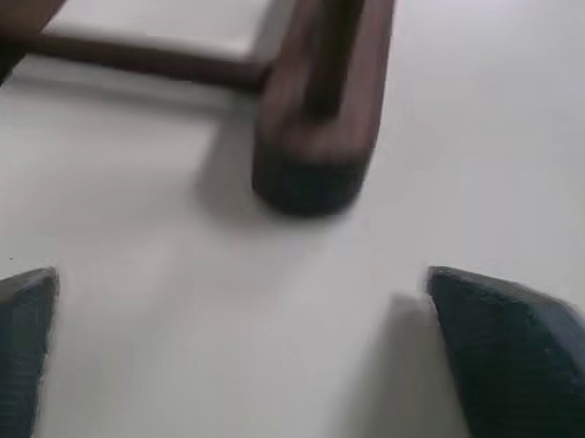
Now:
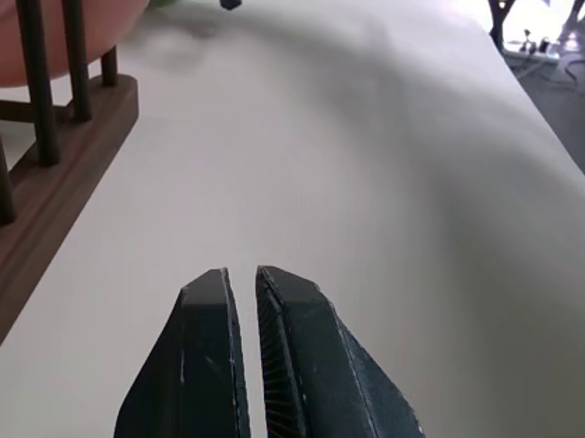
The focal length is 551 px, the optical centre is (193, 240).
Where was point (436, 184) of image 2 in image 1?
out of view
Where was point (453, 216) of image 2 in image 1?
out of view
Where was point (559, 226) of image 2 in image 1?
out of view
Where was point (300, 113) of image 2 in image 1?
out of view
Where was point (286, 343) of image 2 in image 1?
on the gripper
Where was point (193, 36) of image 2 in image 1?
out of view
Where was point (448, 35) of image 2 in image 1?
out of view
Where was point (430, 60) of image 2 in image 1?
out of view
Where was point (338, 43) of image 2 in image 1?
out of view
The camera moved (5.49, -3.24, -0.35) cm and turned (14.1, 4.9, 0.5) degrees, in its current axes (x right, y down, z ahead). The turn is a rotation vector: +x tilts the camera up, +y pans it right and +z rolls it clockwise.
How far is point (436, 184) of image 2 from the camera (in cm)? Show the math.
Match in image 1: out of view, so can't triangulate
Depth ≈ 25.3 cm
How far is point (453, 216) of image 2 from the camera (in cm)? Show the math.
Match in image 1: out of view, so can't triangulate
Depth ≈ 23.4 cm
